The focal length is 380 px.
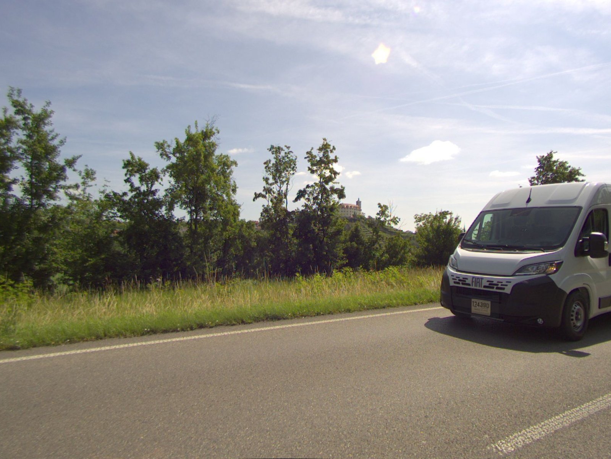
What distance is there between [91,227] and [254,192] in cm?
1057

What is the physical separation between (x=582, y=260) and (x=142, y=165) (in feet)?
65.4

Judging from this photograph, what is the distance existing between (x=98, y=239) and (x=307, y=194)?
13.2 meters

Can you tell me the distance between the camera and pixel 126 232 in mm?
19631

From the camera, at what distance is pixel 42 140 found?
15134 mm

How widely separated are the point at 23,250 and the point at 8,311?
10141 mm

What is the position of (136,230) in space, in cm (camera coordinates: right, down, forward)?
(-901, 3, 1960)

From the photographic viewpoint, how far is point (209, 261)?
67.3 feet

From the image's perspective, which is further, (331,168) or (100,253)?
(331,168)

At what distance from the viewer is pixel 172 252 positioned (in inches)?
741

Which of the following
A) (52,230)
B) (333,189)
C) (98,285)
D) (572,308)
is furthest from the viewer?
(333,189)

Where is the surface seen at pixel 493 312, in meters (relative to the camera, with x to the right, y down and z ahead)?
(3.71, 1.59, 7.65)

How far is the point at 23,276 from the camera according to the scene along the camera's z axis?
611 inches

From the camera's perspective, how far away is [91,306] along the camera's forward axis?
39.3ft

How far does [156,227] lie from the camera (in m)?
19.9

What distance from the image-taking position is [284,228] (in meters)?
25.1

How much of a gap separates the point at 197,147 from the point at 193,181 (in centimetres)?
268

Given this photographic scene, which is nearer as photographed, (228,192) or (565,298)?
(565,298)

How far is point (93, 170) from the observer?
22.6 m

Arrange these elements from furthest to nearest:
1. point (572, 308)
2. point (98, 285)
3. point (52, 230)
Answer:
point (98, 285)
point (52, 230)
point (572, 308)

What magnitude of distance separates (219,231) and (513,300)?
15.4m

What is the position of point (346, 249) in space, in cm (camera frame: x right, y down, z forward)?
(297, 144, 2758)

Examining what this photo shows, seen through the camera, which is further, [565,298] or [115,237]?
[115,237]
